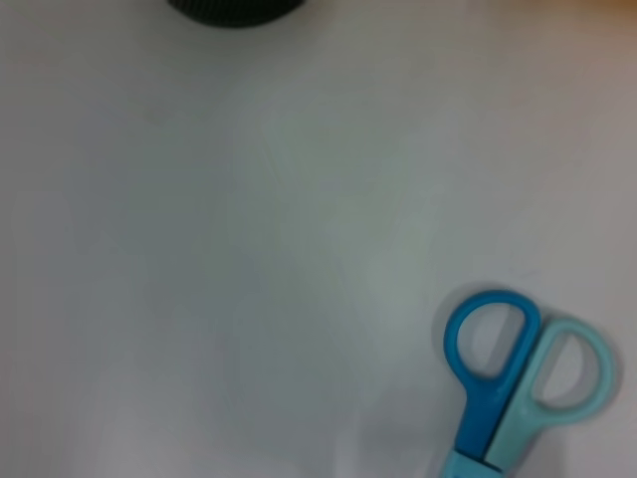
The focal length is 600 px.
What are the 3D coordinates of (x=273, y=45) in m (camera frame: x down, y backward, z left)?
(-0.070, -0.218, 0.019)

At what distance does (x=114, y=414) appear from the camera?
0.225 meters

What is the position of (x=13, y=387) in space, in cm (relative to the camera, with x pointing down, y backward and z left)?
(5.7, -23.4, 12.0)

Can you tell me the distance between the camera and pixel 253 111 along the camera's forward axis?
0.218 metres

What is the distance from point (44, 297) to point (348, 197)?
0.403 feet

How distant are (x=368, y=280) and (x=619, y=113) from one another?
9.7cm

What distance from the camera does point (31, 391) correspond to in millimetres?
232

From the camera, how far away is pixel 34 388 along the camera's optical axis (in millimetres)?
232

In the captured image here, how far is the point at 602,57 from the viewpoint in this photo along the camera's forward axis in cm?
19.7

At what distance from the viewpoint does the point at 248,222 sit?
0.218 meters

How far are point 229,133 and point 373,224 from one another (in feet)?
0.205

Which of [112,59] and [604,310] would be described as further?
[112,59]

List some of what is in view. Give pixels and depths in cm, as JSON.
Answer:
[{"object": "blue scissors", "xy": [514, 374], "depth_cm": 19.7}]

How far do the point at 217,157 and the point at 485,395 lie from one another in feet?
0.408

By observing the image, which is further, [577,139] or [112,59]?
[112,59]

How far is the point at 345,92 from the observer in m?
0.212

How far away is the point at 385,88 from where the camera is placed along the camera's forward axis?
8.25 inches
